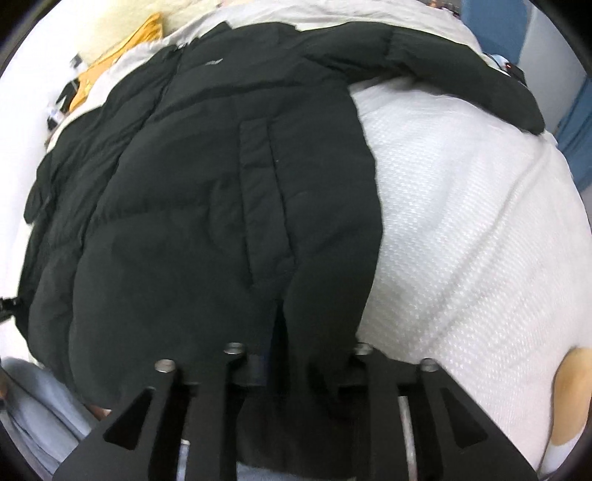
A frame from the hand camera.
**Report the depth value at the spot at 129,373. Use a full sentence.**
The camera is separated from the spot at 129,373 by 4.1 inches.

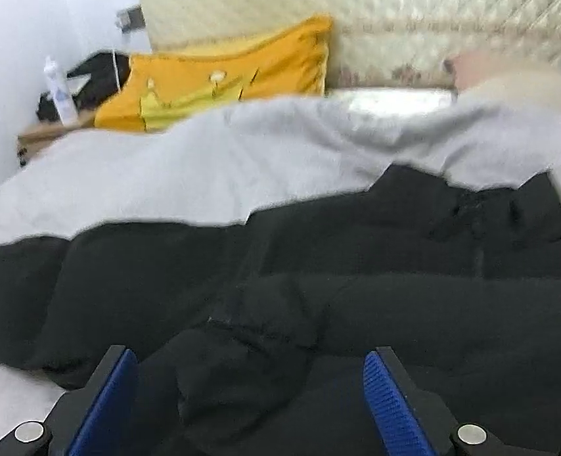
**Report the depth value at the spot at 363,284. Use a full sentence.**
The camera is separated from the spot at 363,284 by 10.3 inches.

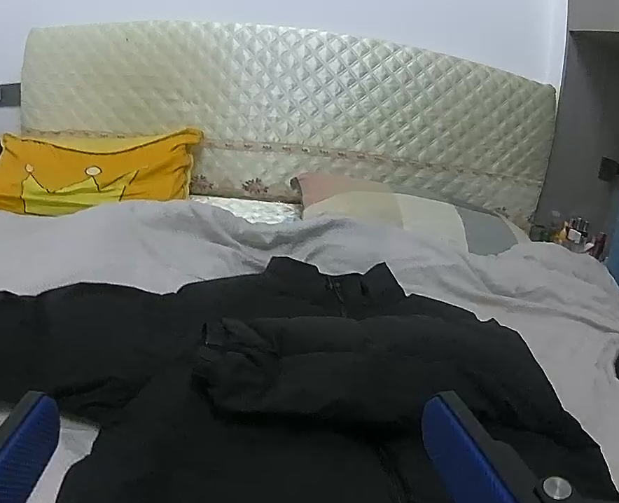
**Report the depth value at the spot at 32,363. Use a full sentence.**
The camera is separated from the spot at 32,363 by 14.4 inches.

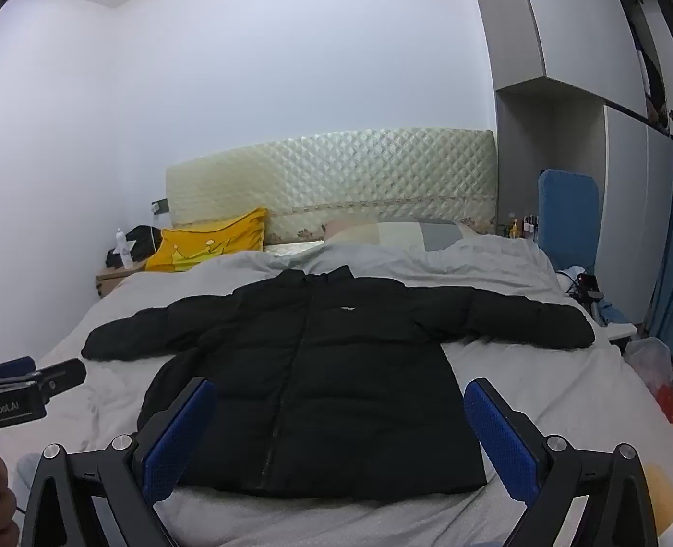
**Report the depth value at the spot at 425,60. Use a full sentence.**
The camera is separated from the spot at 425,60 by 45.1 inches.

